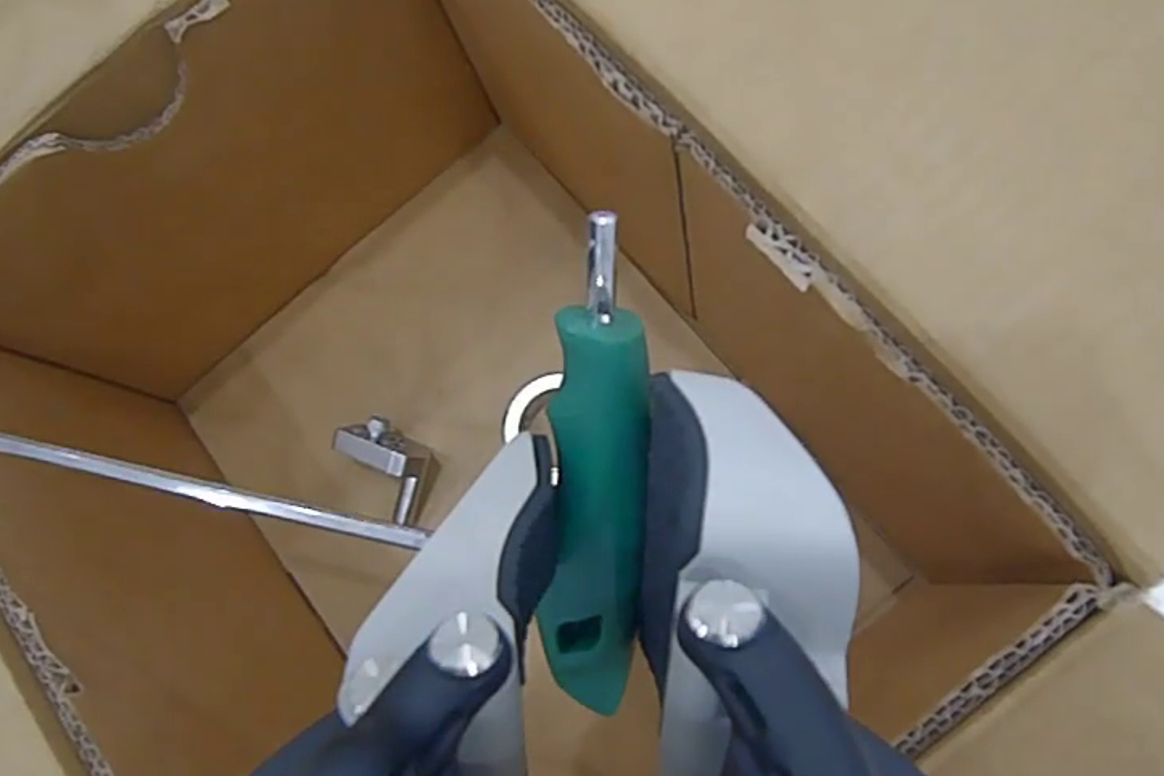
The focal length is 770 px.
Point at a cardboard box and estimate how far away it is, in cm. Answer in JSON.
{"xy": [214, 121], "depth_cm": 27.9}
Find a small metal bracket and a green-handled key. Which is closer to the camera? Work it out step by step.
Small metal bracket: at (372, 440), depth ≈ 34.1 cm
Green-handled key: at (601, 404), depth ≈ 11.5 cm
Comparison: 11.5 < 34.1
Answer: green-handled key
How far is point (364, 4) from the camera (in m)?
0.279
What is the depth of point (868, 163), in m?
0.179
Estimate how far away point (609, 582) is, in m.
0.129
